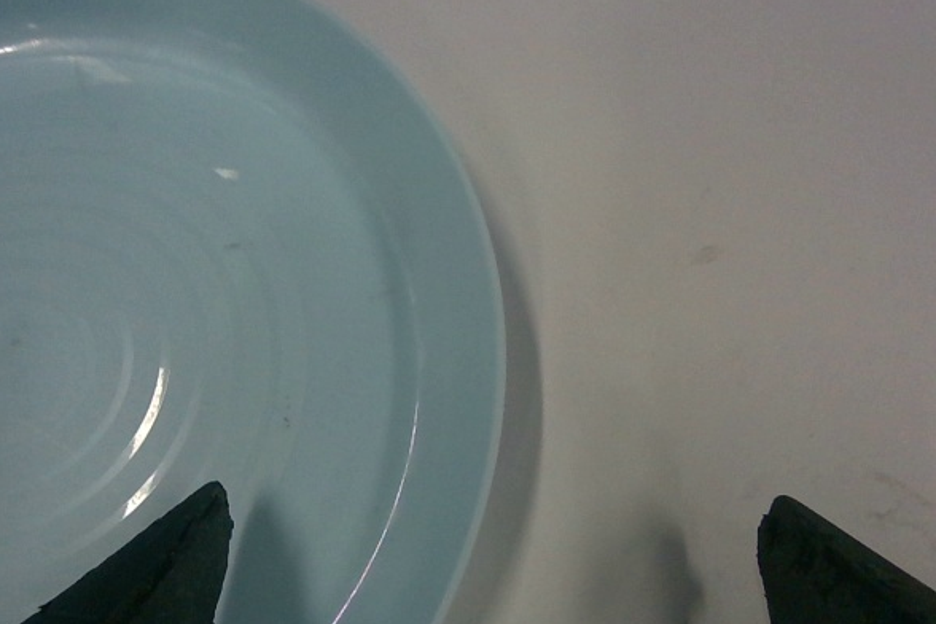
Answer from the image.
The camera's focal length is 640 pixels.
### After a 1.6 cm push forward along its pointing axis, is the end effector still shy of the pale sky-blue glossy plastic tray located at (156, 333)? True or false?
true

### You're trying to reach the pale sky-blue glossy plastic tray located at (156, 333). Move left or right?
left

